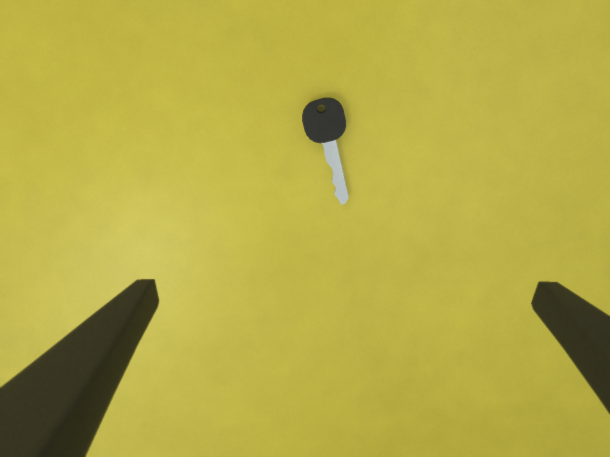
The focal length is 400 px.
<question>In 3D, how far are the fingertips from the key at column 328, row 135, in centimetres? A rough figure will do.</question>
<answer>10 cm</answer>
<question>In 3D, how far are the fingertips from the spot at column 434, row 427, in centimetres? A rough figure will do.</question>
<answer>25 cm</answer>
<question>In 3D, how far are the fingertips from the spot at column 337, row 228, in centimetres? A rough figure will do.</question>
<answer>11 cm</answer>
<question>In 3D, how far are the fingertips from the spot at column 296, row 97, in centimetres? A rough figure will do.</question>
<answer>11 cm</answer>
